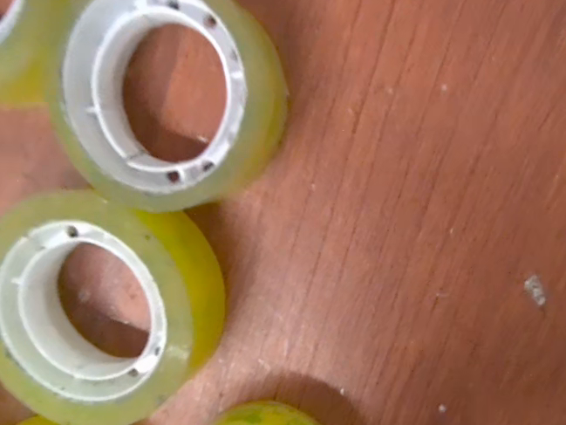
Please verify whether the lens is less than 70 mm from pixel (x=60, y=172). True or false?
False.
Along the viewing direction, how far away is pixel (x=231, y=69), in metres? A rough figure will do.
0.12 m.
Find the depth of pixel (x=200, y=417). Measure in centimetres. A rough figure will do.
14 cm.
